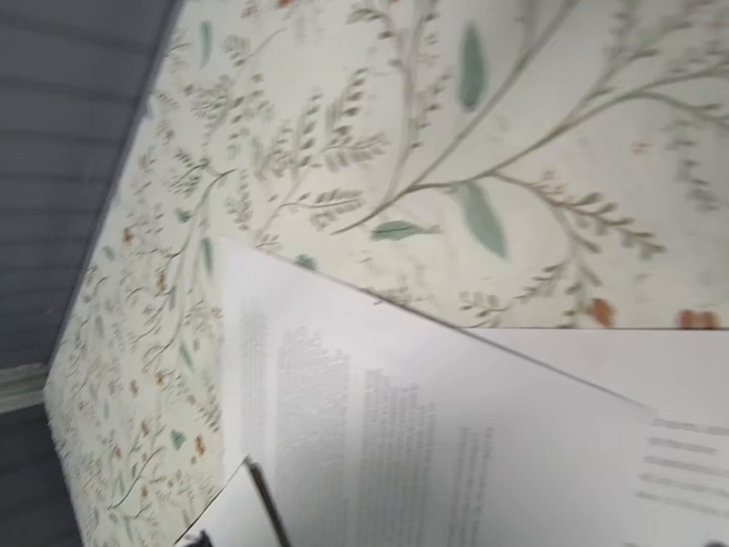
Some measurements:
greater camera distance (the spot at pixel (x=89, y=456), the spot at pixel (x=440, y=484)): the spot at pixel (x=89, y=456)
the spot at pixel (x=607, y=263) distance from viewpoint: 15.4 centimetres
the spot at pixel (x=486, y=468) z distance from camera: 20.3 centimetres
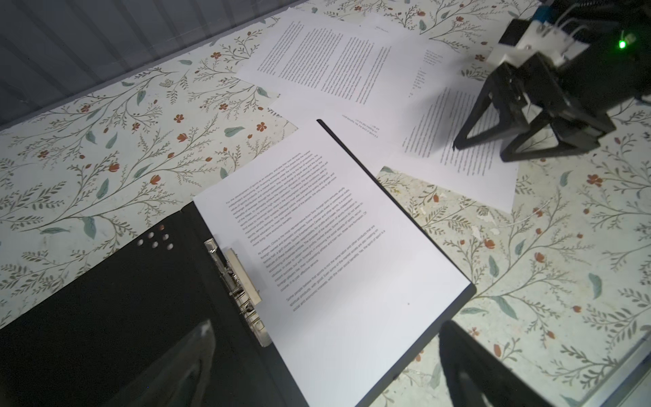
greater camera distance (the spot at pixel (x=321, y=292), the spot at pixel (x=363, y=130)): the spot at pixel (x=363, y=130)
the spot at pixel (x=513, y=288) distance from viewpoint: 26.3 centimetres
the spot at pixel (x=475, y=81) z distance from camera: 38.5 centimetres
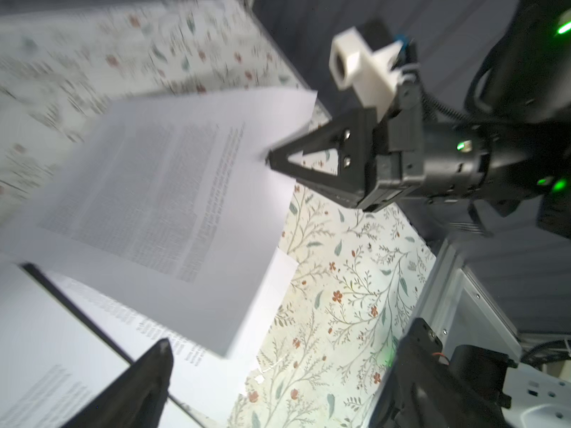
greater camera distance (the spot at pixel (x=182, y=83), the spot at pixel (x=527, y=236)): the spot at pixel (x=527, y=236)
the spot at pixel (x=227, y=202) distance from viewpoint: 20.8 centimetres
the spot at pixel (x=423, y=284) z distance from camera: 49.0 centimetres
